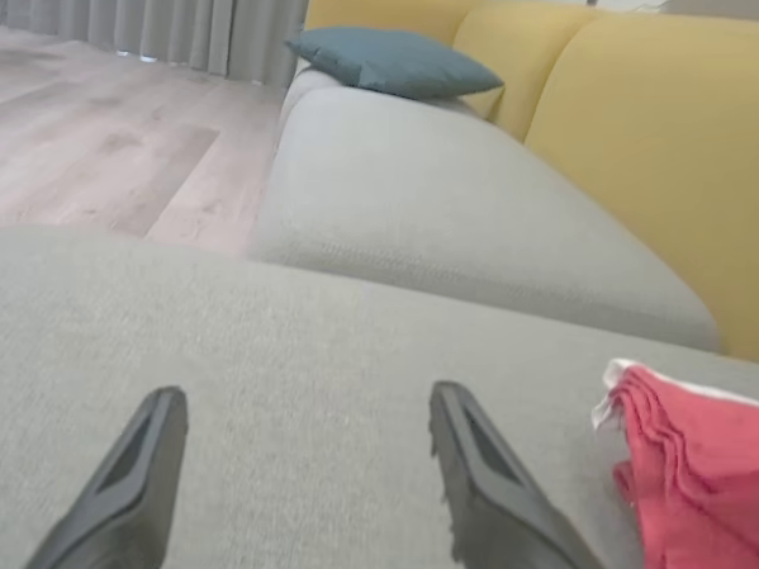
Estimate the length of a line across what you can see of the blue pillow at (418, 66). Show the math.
True size ≈ 63.5 cm
Opposite edges: (288, 40), (502, 83)
Size in the image = sqrt((502 - 288)^2 + (83 - 40)^2) = 218 px
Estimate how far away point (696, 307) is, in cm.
74.0
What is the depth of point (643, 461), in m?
0.263
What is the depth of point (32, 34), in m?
3.431
